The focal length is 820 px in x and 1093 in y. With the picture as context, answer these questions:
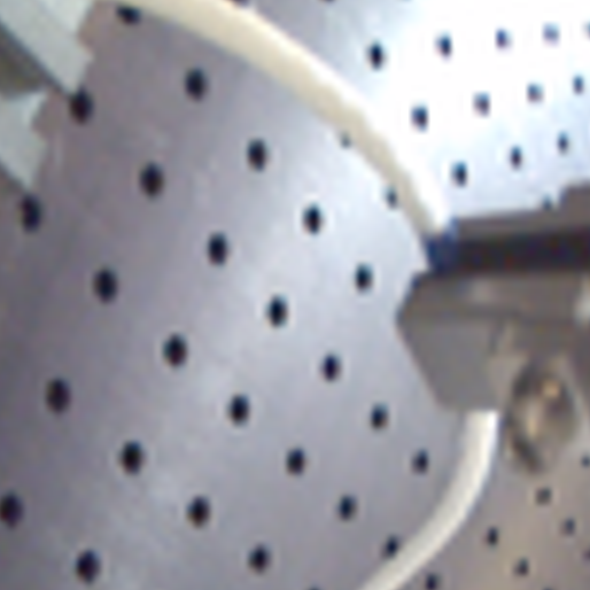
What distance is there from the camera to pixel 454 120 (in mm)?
287

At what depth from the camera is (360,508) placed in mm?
261

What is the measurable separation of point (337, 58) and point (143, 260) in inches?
3.26

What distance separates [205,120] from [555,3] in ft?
0.598

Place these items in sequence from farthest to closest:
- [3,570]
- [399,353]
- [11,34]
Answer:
[399,353]
[3,570]
[11,34]

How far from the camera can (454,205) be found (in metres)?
0.287

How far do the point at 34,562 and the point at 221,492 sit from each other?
0.186ft

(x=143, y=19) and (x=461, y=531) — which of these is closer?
(x=143, y=19)

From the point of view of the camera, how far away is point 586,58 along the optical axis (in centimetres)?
34.5

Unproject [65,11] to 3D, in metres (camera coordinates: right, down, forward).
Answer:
(-0.056, -0.053, 0.191)

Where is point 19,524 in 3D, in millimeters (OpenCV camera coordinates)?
(-68, 42, 190)

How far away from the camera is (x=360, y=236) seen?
259 mm

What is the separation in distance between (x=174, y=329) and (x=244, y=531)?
5.0 centimetres

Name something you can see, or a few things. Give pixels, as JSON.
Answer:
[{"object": "cable", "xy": [236, 50]}]

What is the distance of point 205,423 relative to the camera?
8.82 inches

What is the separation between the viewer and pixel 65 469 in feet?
0.649

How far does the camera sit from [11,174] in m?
0.160

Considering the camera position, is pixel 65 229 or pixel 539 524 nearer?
pixel 65 229
